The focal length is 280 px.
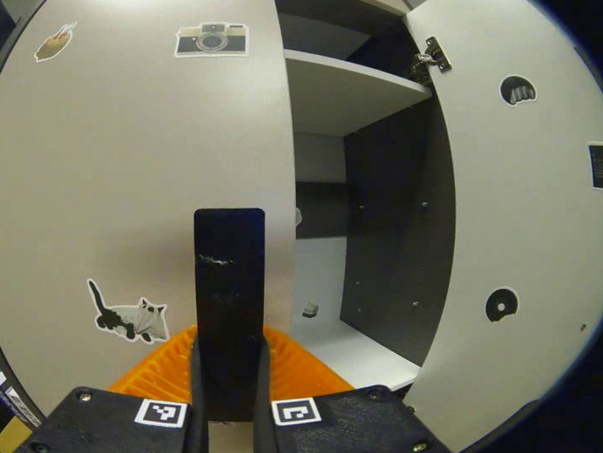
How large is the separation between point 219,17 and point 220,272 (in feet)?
0.629

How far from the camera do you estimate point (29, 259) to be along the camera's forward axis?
94 mm

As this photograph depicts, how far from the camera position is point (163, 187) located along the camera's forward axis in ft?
0.406

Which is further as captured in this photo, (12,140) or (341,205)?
(341,205)

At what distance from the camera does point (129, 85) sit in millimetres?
110

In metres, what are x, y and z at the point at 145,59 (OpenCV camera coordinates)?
(-0.085, -0.114, 0.112)

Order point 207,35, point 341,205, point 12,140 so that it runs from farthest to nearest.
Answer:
point 341,205 > point 207,35 > point 12,140

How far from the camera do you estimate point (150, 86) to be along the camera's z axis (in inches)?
4.53

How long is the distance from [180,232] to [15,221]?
0.341ft

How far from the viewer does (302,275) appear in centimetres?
53.5

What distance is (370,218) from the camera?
0.481 metres

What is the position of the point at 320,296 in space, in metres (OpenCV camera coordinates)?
(0.047, 0.166, 0.554)

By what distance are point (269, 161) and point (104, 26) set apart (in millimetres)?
164

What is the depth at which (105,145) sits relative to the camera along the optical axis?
10.8 cm

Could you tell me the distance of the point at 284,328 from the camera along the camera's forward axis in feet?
0.492

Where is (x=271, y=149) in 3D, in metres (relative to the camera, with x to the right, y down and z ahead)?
(-0.015, -0.048, 0.144)

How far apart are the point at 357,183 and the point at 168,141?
1.415 ft

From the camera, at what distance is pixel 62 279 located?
0.105 m

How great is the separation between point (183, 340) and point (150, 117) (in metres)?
0.137

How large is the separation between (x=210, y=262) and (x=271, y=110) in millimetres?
102

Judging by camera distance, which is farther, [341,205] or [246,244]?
[341,205]

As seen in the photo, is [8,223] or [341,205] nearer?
[8,223]

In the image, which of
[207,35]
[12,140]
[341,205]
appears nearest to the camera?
[12,140]
